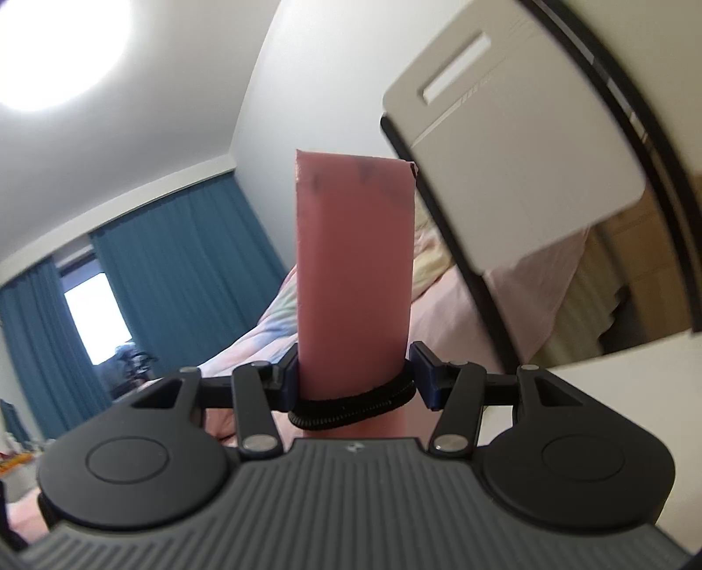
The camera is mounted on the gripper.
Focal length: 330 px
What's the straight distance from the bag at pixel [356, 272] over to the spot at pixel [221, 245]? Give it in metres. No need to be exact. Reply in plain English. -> From the bag at pixel [356, 272] to the spot at pixel [221, 245] it is 3.3m.
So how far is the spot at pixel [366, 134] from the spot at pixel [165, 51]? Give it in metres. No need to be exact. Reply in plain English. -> The straight-line distance between the spot at pixel [366, 134] and the spot at pixel [165, 51] is 1.6m.
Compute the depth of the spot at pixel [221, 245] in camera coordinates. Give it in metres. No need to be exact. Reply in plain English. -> The camera sees the spot at pixel [221, 245] at a depth of 3.1m.
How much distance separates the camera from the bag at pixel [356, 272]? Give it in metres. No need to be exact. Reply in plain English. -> The image puts the bag at pixel [356, 272] at a depth of 0.1m.
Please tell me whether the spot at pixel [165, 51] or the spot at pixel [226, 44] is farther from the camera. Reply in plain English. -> Out of the spot at pixel [165, 51] and the spot at pixel [226, 44], the one further from the camera is the spot at pixel [226, 44].
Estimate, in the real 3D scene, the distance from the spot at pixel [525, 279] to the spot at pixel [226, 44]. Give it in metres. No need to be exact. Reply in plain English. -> Measured point to point, the spot at pixel [525, 279] and the spot at pixel [226, 44] are 2.5m apart.
